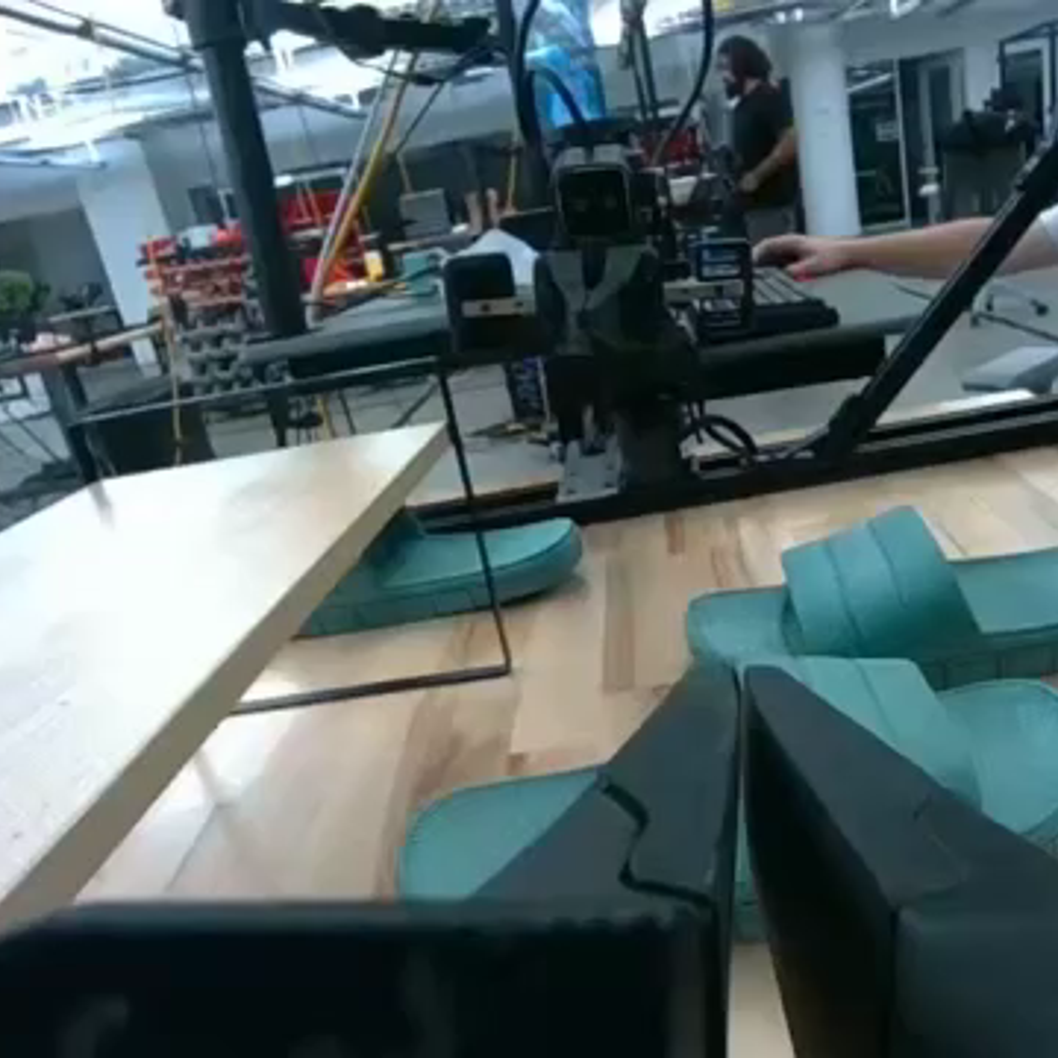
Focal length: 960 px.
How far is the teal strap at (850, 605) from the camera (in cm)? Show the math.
Real size ≈ 8.7 cm
Opposite edges: (794, 627), (947, 568)
Size in pixels = √((947 - 794)² + (627 - 568)²) = 164 px
Depth = focal length · real size / size in pixels = 960 · 8.7 / 164 = 50.9 cm
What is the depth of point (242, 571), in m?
0.363
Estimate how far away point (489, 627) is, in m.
0.715
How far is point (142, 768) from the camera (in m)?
0.232
